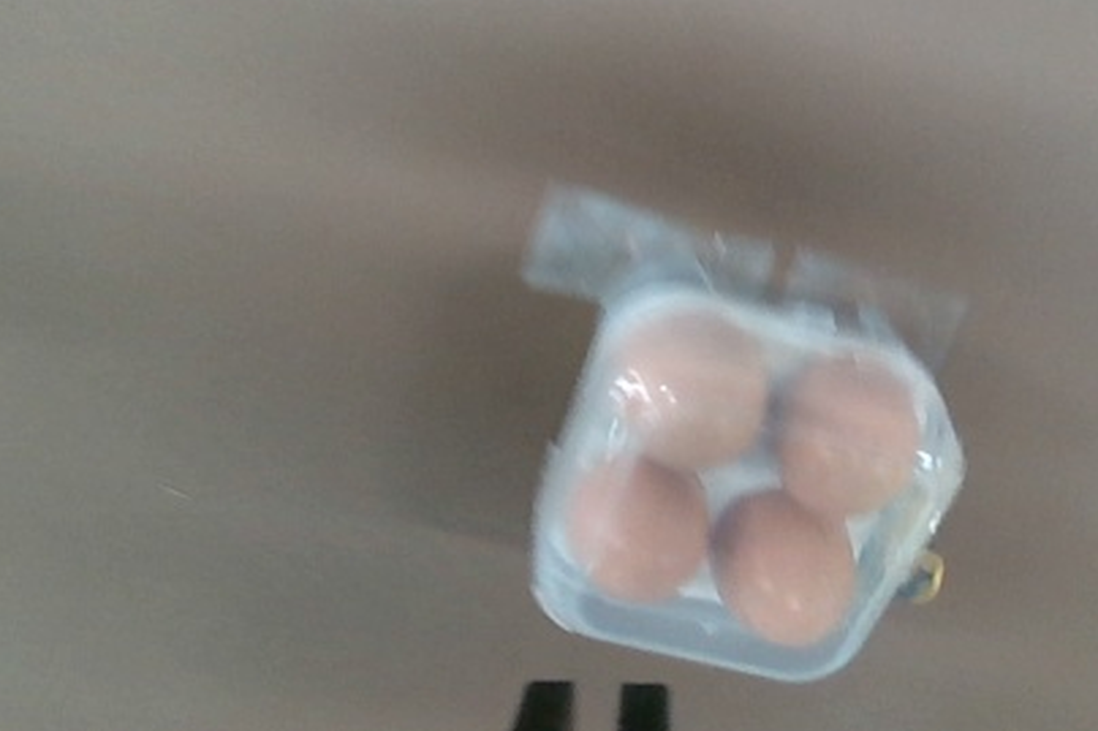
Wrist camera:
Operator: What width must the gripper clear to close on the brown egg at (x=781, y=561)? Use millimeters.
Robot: ~43 mm.
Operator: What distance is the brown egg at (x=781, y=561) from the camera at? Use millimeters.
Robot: ~293 mm.
